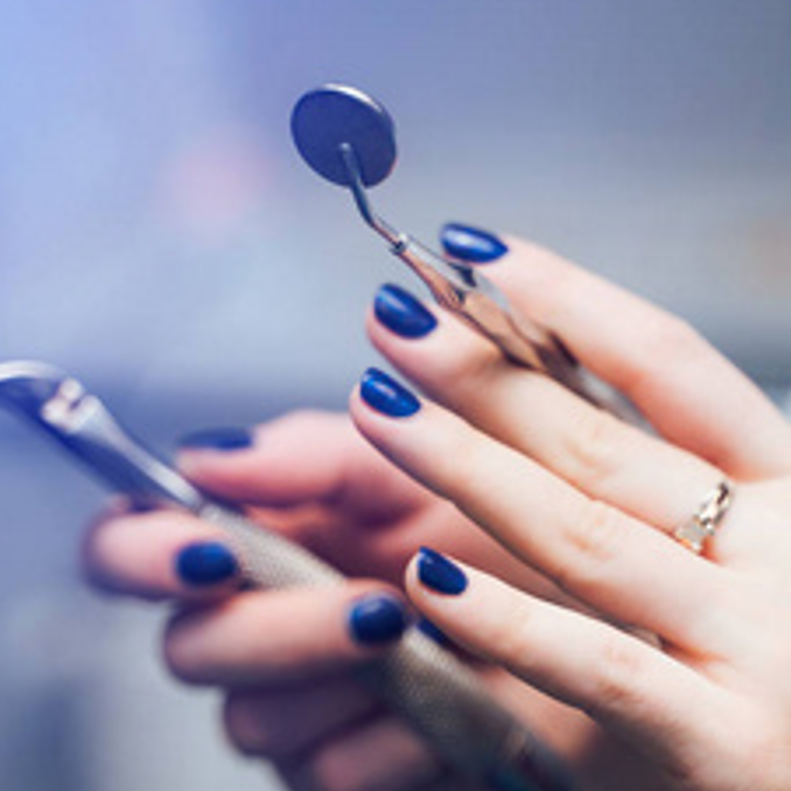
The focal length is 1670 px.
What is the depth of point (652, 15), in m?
0.422
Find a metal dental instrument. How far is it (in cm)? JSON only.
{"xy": [260, 554], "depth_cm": 33.4}
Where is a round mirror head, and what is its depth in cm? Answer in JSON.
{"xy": [344, 131], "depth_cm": 29.0}
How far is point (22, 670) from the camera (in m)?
0.351
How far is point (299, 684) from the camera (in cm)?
34.0
